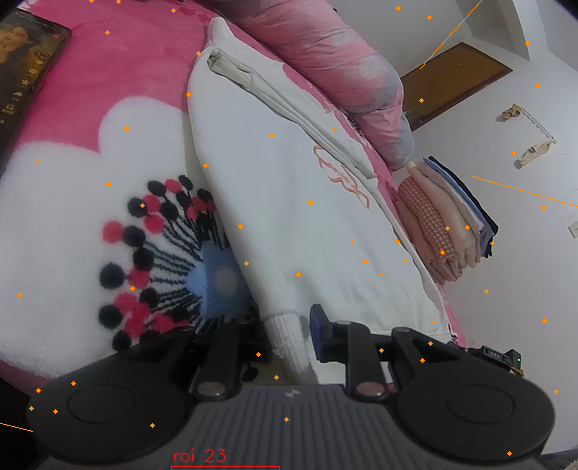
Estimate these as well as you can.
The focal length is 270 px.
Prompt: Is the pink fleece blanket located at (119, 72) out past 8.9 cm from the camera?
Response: Yep

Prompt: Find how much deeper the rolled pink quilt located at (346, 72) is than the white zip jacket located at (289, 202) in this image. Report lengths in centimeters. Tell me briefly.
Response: Estimated 47.7 cm.

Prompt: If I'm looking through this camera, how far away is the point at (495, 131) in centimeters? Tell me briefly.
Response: Looks like 144.6 cm.

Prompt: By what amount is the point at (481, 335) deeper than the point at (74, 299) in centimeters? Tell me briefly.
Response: 107.4 cm.

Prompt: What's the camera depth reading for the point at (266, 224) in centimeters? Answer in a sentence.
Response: The camera is 17.0 cm from the point at (266, 224).

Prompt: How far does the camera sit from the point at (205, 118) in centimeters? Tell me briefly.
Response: Looks like 17.6 cm.

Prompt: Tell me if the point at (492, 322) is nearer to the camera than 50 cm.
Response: Nope

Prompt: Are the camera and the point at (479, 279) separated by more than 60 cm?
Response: Yep

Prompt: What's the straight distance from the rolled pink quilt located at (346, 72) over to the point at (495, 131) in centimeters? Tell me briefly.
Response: 160.4 cm or so.

